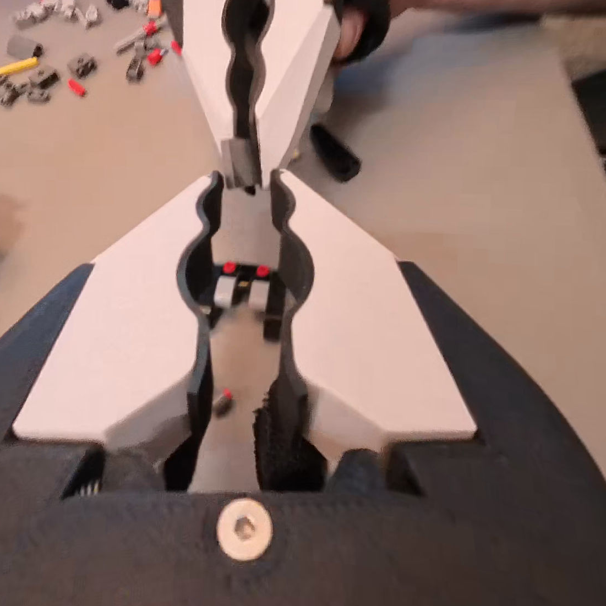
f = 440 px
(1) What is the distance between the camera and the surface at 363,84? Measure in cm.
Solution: 27.2
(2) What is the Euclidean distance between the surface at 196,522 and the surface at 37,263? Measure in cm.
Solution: 20.3
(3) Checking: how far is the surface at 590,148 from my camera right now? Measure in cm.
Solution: 26.3
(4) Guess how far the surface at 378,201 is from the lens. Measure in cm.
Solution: 23.9
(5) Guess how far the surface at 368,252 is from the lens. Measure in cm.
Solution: 9.9
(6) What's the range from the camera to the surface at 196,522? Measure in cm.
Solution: 5.4
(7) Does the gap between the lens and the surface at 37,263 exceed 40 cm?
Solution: nope
